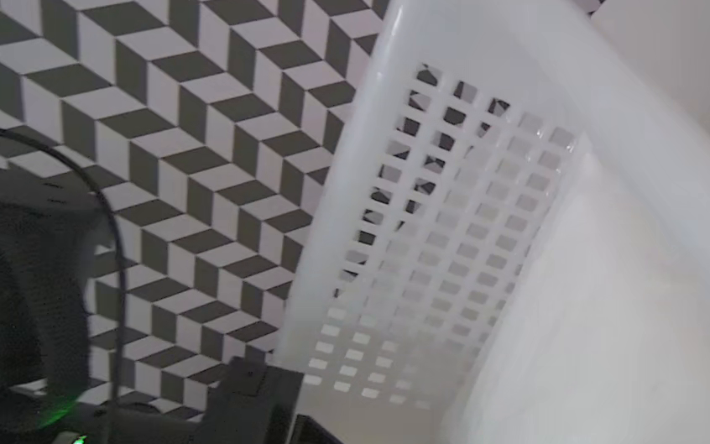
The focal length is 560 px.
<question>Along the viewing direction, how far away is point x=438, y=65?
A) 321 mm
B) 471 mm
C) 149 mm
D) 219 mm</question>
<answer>D</answer>
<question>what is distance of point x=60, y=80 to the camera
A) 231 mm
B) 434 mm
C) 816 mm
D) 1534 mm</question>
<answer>B</answer>
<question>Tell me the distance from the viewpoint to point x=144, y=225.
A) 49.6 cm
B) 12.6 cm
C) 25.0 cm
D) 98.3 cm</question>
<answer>A</answer>
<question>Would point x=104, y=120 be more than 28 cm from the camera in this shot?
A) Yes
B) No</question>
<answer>A</answer>
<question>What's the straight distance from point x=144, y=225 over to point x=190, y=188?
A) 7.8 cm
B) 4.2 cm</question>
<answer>B</answer>
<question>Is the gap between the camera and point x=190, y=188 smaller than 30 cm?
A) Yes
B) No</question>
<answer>B</answer>
